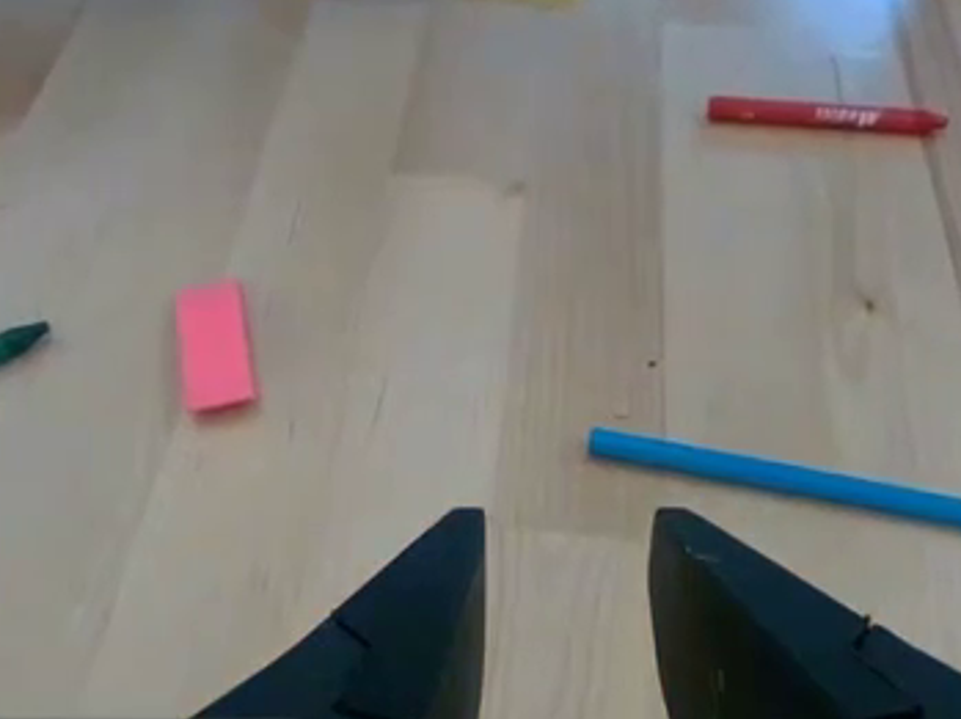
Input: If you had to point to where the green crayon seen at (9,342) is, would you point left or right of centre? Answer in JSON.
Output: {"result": "left"}
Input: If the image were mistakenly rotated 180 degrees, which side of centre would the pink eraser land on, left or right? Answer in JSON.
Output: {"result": "right"}
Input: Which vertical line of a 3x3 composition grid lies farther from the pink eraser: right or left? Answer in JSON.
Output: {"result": "right"}
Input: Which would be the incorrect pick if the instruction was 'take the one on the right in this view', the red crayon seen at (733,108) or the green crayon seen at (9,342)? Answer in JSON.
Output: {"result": "the green crayon"}
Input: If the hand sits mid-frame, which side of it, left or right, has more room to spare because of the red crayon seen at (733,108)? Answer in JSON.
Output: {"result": "left"}
